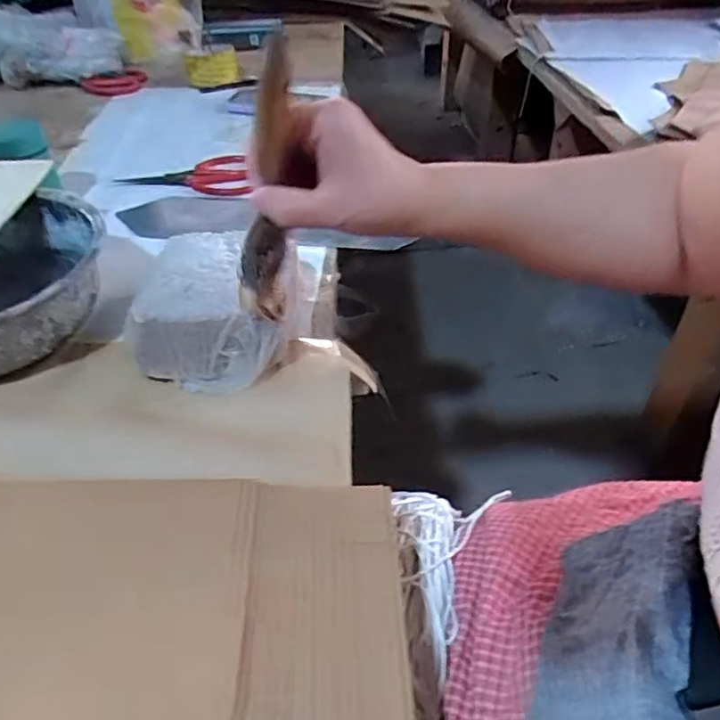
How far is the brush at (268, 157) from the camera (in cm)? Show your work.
Edge pixels: (276, 29), (259, 316)
Physical size parallel to the image plane: about 16.9 cm
Size in pixels = sqrt((276 - 259)^2 + (316 - 29)^2) = 288 px
Focal length: about 600 px
Depth = focal length * physical size / size in pixels = 600 * 16.9 / 288 = 35.2 cm
